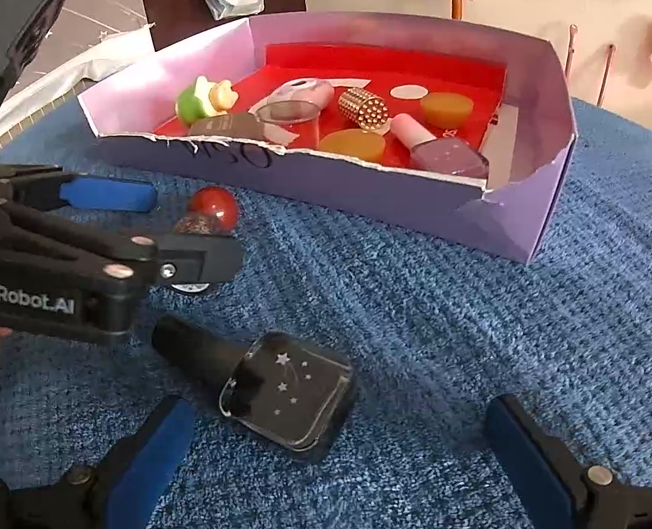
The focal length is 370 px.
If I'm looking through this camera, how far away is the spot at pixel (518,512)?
81 mm
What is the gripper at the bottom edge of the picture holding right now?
Nothing, its jaws are open.
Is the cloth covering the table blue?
Yes, the cloth is blue.
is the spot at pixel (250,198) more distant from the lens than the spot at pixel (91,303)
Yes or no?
yes
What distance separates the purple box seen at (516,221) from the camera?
134 mm
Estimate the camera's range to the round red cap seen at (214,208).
164 mm
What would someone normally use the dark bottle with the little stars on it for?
It looks like a nail polish bottle, which is normally used for painting nails.
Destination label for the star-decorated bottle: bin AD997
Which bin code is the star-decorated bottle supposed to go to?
It should go to bin AD997.
